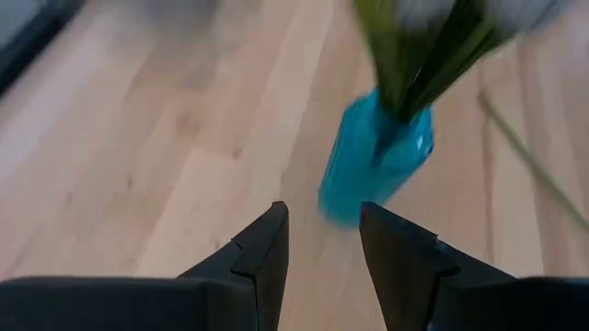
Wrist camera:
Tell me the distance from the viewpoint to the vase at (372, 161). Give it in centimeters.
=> 17.1
